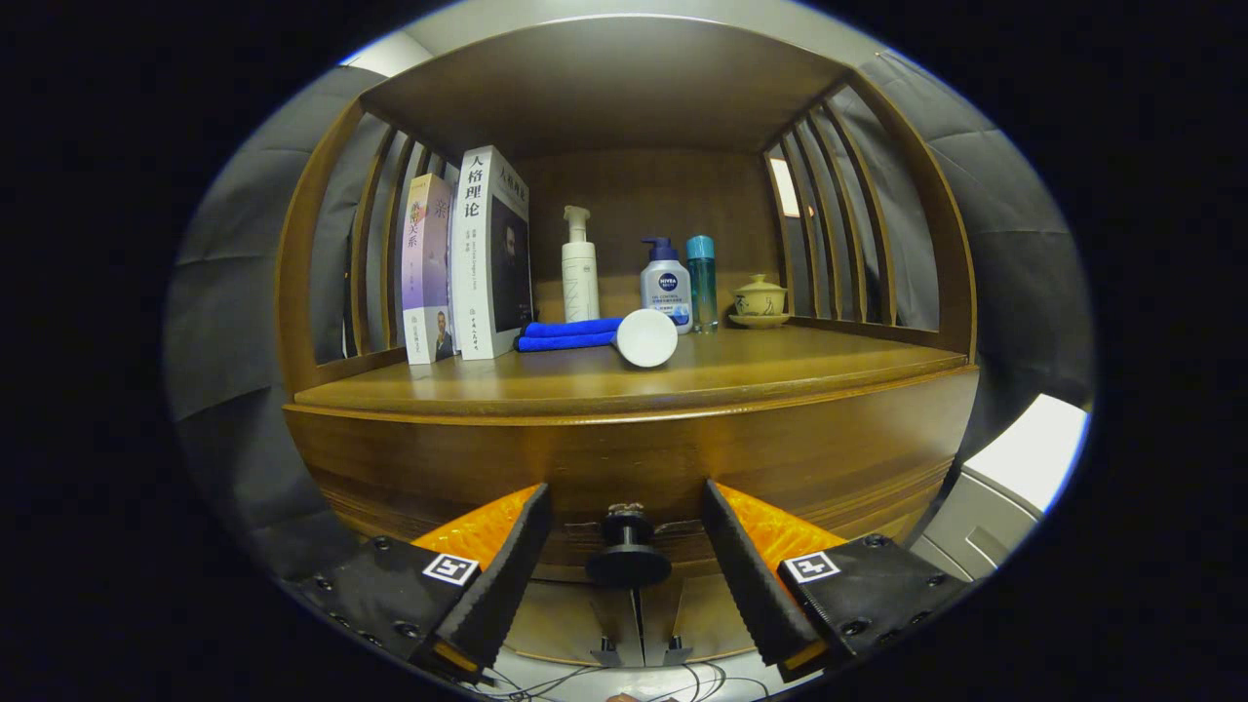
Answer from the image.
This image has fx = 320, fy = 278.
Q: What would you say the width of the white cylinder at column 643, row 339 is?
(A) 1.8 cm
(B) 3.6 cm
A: B
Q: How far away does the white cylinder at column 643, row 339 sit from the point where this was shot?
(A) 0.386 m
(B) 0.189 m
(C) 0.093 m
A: B
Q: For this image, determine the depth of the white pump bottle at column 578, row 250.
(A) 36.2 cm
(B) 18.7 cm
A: A
